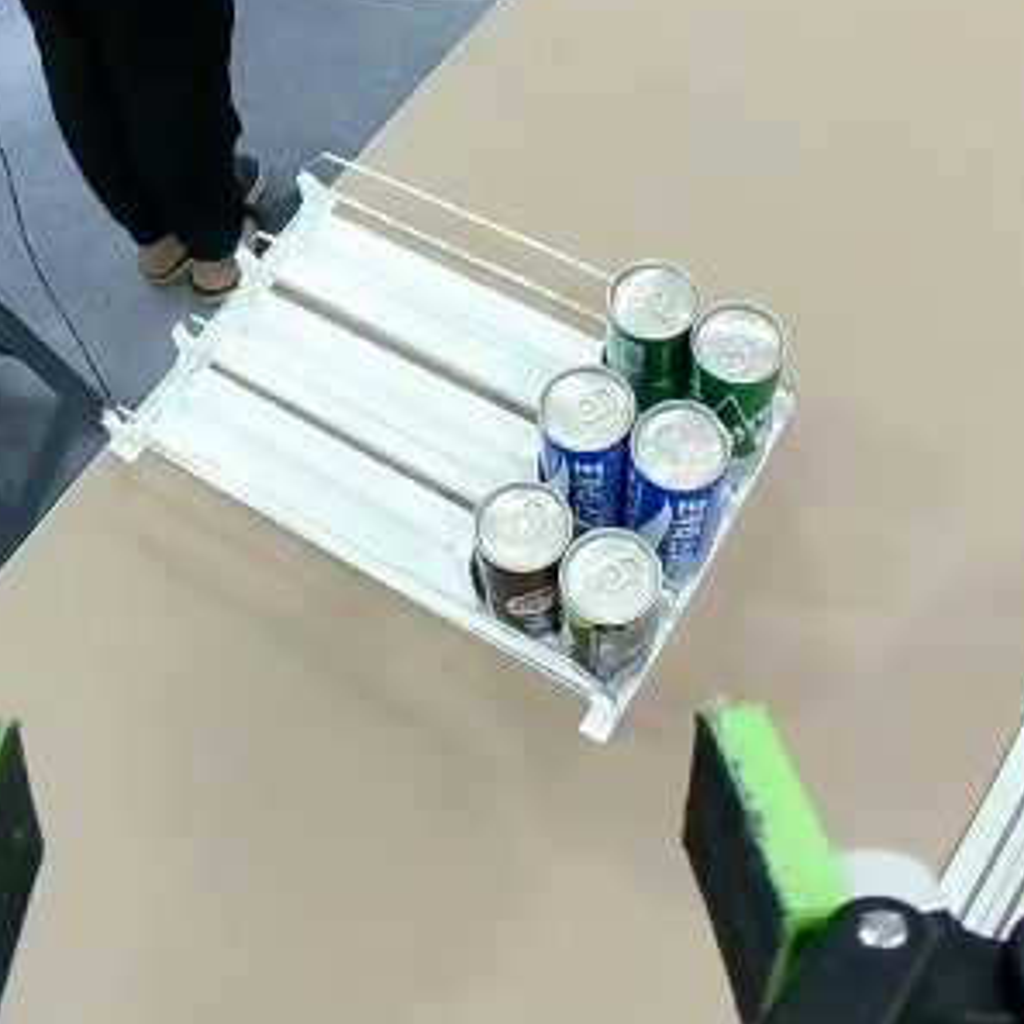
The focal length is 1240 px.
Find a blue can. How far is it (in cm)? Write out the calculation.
Location: (677, 453)
Opposite edges: (630, 489), (723, 498)
Size in the image = √((723 - 630)² + (498 - 489)²) = 93 px
Physical size ≈ 4.9 cm
Depth = focal length × physical size / size in the image = 1240 × 4.9 / 93 = 65.3 cm
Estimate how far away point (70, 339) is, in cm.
200.4
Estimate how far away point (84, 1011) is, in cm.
64.2
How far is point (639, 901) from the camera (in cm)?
63.5
